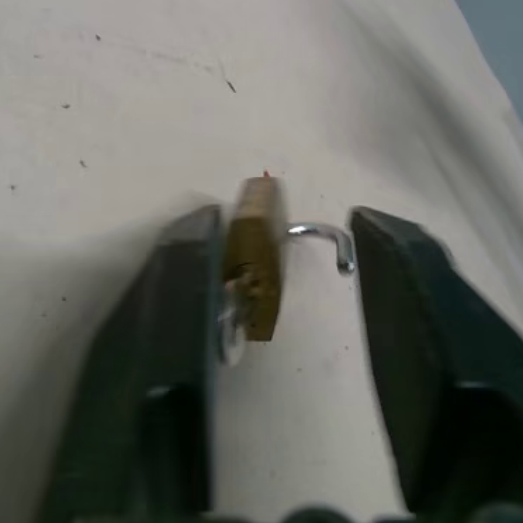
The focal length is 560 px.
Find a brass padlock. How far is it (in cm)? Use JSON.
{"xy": [256, 236], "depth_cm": 9.2}
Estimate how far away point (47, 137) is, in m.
0.10
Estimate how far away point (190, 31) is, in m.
0.15
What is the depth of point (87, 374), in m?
0.06
